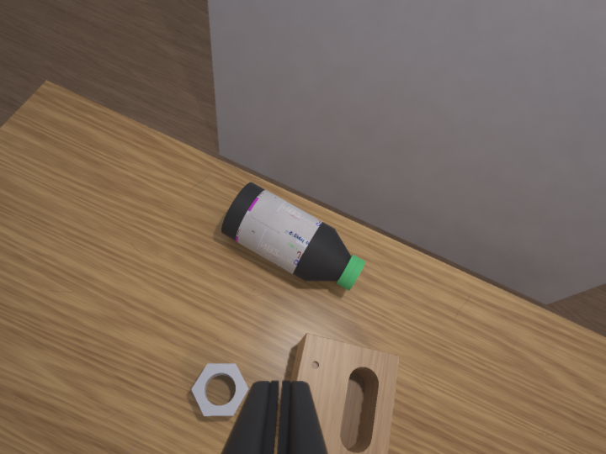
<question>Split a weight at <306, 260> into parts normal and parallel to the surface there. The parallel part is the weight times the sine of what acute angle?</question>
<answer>43°</answer>
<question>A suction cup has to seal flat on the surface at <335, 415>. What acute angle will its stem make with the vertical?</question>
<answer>0°</answer>
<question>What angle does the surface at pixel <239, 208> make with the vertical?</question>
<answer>69°</answer>
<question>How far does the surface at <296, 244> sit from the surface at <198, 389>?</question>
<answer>14 centimetres</answer>
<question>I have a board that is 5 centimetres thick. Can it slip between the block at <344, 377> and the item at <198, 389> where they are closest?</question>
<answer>no</answer>
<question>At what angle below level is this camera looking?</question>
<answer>65°</answer>
